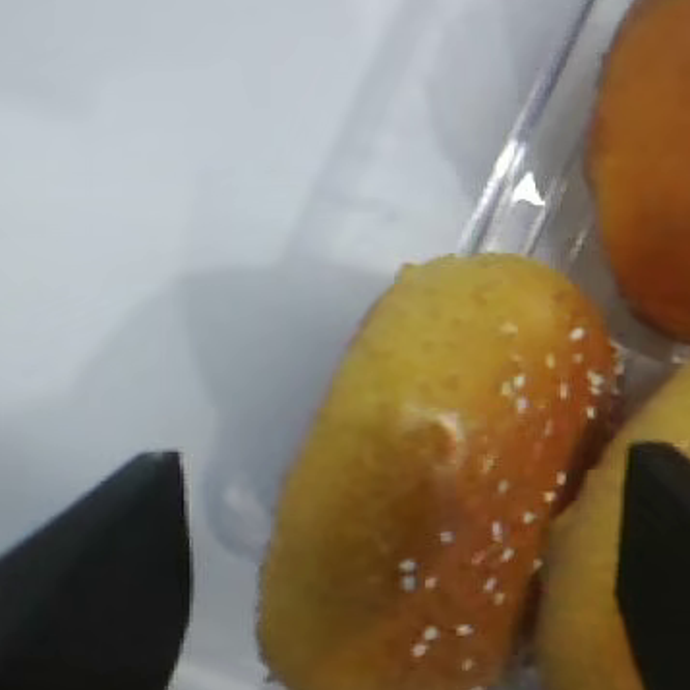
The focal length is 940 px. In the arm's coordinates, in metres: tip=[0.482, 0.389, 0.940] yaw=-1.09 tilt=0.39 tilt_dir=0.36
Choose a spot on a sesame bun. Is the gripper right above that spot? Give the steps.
Sesame bun: at (433, 486)
Where the gripper would land: (391, 510)
Error right in the picture ≈ 0.007 m
Error up in the picture ≈ 0.004 m
Picture right, in the arm's axes = (cos(yaw), sin(yaw)) = (cos(-1.09), sin(-1.09)) = (0.462, -0.887)
Picture up, in the arm's axes = (-sin(yaw), cos(yaw)) = (0.887, 0.462)
Move = error right · picture right + error up · picture up = 0.007 · (0.462, -0.887) + 0.004 · (0.887, 0.462) = (0.007, -0.004) m
Goal = tip + move = (0.482, 0.389) + (0.007, -0.004) = (0.489, 0.385) m
Length of the move = √(0.007² + (-0.004)²) = 0.008 m
Lined up (within 0.02 m)? 0.008 < 0.02, so yes
